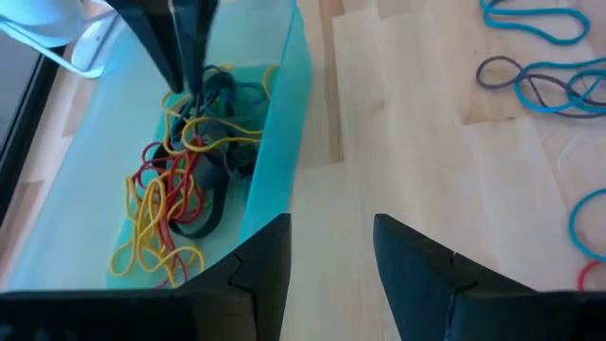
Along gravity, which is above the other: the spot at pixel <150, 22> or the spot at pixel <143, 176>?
The spot at pixel <150, 22>.
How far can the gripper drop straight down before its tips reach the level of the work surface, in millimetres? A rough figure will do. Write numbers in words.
One hundred eleven millimetres.
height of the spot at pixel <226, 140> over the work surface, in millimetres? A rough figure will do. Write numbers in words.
Nineteen millimetres.
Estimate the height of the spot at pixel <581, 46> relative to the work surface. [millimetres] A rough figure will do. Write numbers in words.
Zero millimetres.
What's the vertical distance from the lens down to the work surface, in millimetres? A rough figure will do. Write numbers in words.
Two hundred seventeen millimetres.
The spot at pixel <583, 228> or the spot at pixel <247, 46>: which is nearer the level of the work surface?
The spot at pixel <583, 228>.
